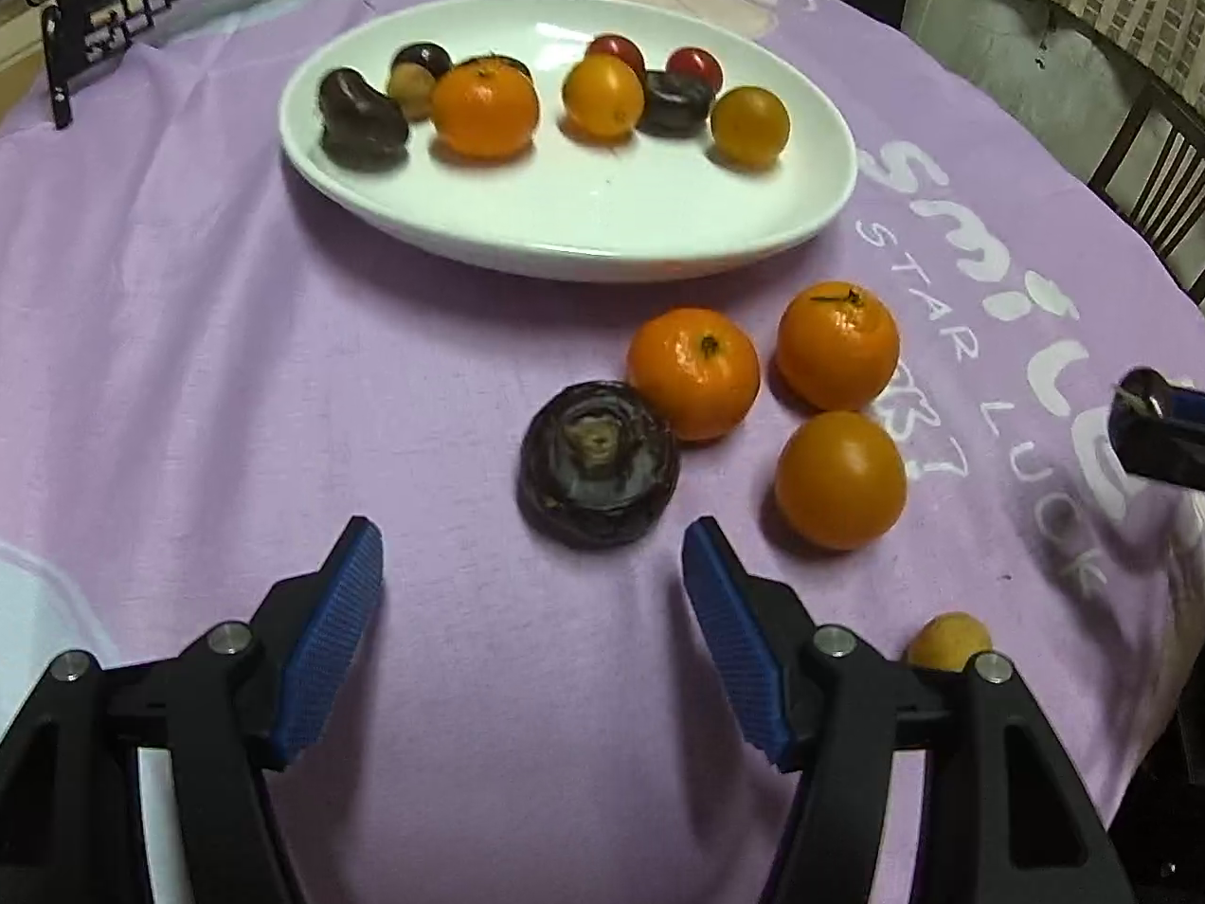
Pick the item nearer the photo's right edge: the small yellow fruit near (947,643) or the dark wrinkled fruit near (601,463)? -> The small yellow fruit.
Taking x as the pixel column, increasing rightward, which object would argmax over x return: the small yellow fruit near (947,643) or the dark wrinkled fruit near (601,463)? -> The small yellow fruit.
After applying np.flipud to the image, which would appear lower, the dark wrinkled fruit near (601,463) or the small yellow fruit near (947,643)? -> The dark wrinkled fruit.
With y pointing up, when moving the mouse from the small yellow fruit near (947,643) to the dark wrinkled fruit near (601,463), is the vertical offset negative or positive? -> Positive.
